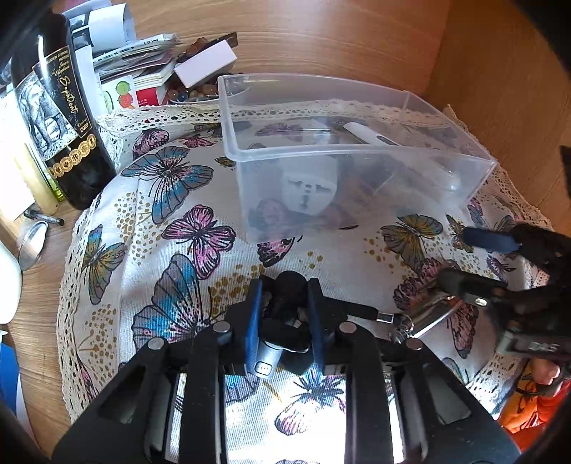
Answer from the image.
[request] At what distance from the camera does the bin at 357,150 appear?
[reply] roughly 96 millimeters
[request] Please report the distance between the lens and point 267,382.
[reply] roughly 91 millimeters
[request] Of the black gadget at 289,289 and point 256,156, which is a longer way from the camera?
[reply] the black gadget at 289,289
